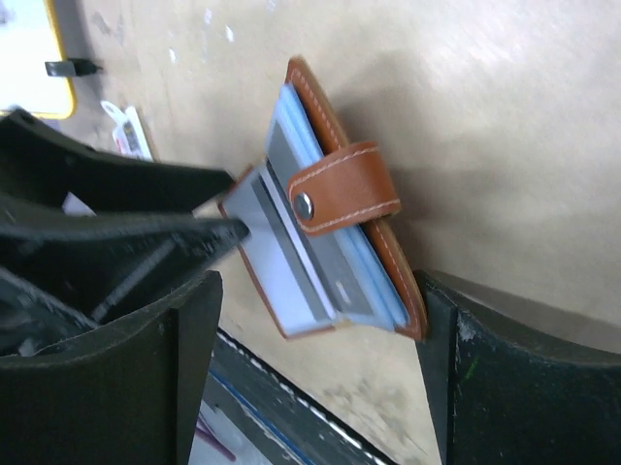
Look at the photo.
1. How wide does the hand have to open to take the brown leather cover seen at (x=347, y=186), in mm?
Something like 25 mm.
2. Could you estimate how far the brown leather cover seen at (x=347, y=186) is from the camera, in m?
The camera is 0.113 m from the brown leather cover seen at (x=347, y=186).
